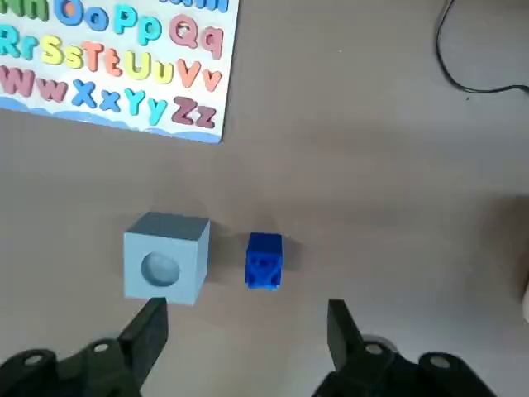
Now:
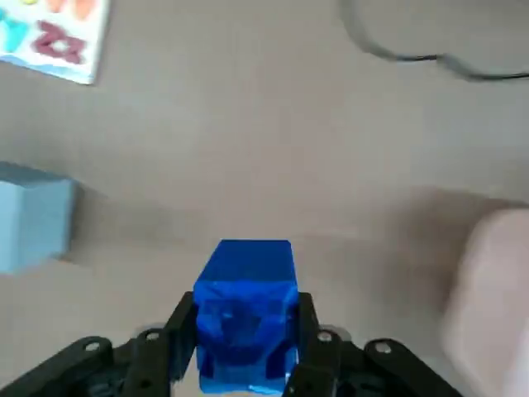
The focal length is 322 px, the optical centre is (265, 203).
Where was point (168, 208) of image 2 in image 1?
[291, 234]
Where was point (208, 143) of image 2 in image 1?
[322, 180]
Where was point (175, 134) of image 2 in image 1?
[294, 175]
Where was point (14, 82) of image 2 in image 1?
[157, 148]
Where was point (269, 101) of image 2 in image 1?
[371, 140]
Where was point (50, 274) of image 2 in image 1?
[198, 293]
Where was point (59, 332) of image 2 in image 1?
[209, 334]
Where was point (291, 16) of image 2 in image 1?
[389, 67]
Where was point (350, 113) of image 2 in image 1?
[440, 143]
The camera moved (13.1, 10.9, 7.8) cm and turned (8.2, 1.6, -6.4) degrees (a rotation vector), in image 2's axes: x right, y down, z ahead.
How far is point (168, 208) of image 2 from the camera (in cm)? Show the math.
Same point in image 1: (291, 234)
Lens distortion: small
Corrected for the turn = (291, 234) rotated by (-8.2, -1.6, 6.4) degrees = (276, 284)
Disparity in x = 276 - 168 = 108 px
Pixels from centre = 276 - 265 = 11 px
Depth = (focal length * move right - pixels from centre * move ahead) / disparity = (322 * 13.1 - 11 * 7.8) / 108 = (4218.2 - 85.8) / 108 = 4132.4 / 108 = 38.3 cm
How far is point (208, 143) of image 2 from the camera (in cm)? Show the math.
Same point in image 1: (322, 180)
Lens distortion: small
Corrected for the turn = (322, 180) rotated by (-8.2, -1.6, 6.4) degrees = (312, 232)
Disparity in x = 312 - 208 = 104 px
Pixels from centre = 312 - 265 = 47 px
Depth = (focal length * move right - pixels from centre * move ahead) / disparity = (322 * 13.1 - 47 * 7.8) / 104 = (4218.2 - 366.6) / 104 = 3851.6 / 104 = 37.0 cm
